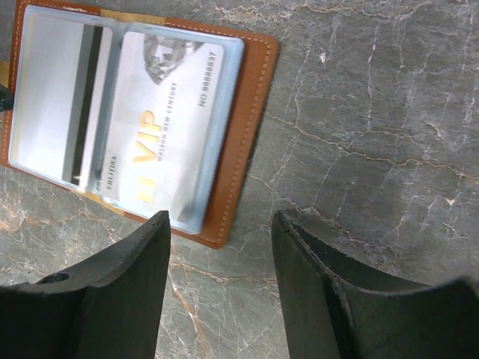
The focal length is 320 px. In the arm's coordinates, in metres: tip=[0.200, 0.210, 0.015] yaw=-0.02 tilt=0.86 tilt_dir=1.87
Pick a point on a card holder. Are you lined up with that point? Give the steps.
Card holder: pixel (251, 85)
Where the gripper would land if lowered vertically: (229, 212)
Gap right in the picture ~ 0.011 m
Gap up in the picture ~ 0.061 m
Picture right, in the arm's axes = (cos(yaw), sin(yaw)) = (cos(-0.02), sin(-0.02)) = (1.000, -0.020)
Picture up, in the arm's axes = (-sin(yaw), cos(yaw)) = (0.020, 1.000)
Move = gap right * picture right + gap up * picture up = 0.011 * (1.000, -0.020) + 0.061 * (0.020, 1.000) = (0.012, 0.061) m
Target = tip + move = (0.200, 0.210) + (0.012, 0.061) = (0.212, 0.271) m
Distance to move = sqrt(0.012**2 + 0.061**2) = 0.062 m
Lined up (within 0.02 m)? 0.062 >= 0.02, so no
